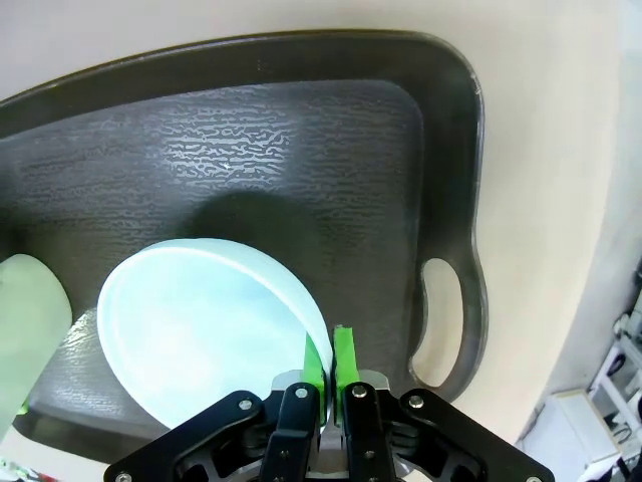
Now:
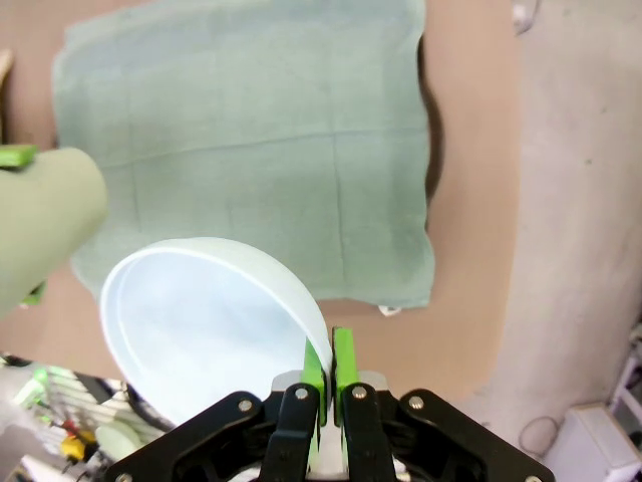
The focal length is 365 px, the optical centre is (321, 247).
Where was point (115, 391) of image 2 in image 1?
hidden
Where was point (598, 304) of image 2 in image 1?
[584, 298]
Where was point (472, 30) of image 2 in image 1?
[553, 110]
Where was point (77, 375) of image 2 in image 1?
hidden
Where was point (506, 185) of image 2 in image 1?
[546, 346]
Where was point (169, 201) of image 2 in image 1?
[71, 370]
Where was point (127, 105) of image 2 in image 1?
out of view
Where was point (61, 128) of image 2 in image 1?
out of view
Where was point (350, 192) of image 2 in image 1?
hidden
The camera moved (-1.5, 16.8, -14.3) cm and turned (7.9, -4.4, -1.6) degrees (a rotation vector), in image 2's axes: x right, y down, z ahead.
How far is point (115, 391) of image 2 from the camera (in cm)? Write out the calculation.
Same point in image 1: hidden, so can't triangulate
Depth by eye ≈ 64.9 cm
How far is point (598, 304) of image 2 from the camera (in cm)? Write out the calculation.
Same point in image 1: (584, 298)
Lens distortion: too large to triangulate
Depth by eye ≈ 131.7 cm
